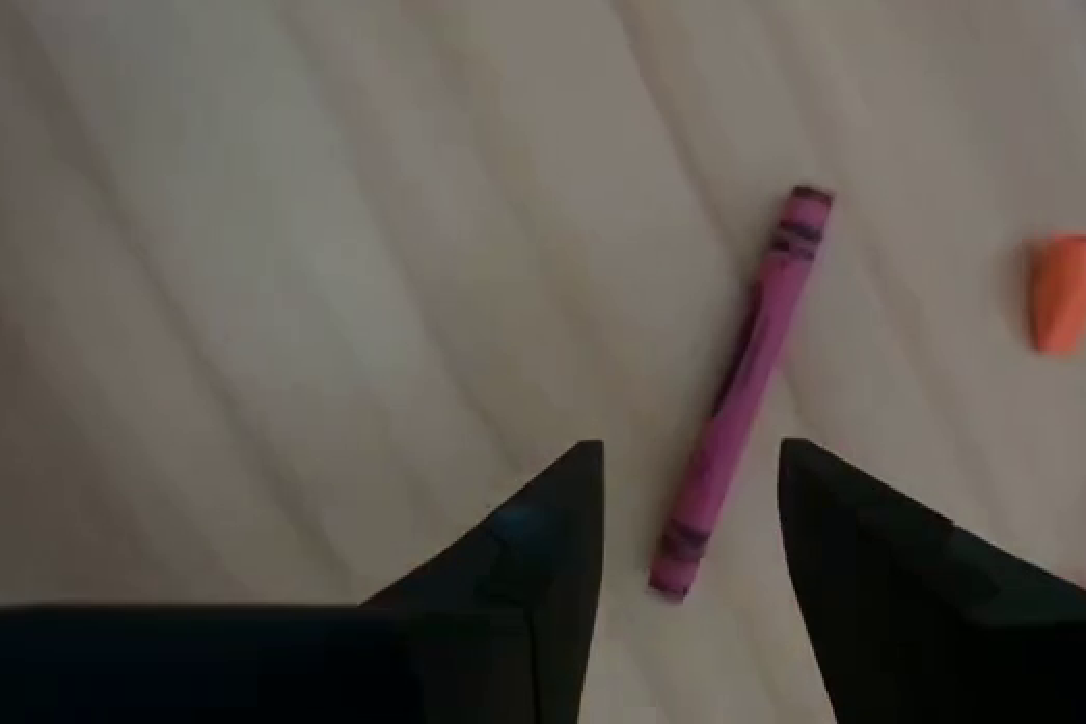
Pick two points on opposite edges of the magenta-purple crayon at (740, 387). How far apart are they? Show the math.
Physical size ≈ 8.3 cm
Edges: (665, 597), (813, 189)
Apparent size = √((813 - 665)² + (597 - 189)²) = 434 px
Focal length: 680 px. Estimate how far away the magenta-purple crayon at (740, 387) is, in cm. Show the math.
Depth = focal length · physical size / apparent size = 680 · 8.3 / 434 = 13.0 cm
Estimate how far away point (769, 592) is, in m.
0.137
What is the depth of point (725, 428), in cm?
12.9
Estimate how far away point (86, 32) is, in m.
0.111
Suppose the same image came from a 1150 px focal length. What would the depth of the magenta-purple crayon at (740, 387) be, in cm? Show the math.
Depth = focal length · physical size / apparent size = 1150 · 8.3 / 434 = 22.0 cm
